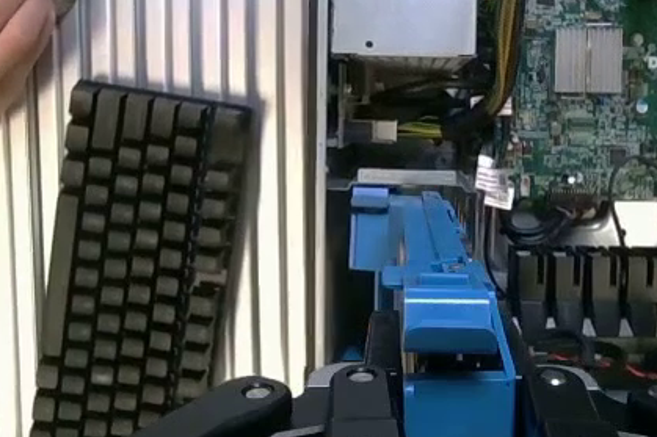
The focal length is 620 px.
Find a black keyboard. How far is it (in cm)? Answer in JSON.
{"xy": [154, 165], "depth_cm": 41.6}
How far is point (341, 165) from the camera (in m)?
0.310
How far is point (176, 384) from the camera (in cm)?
42.6
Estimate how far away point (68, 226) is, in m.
0.418
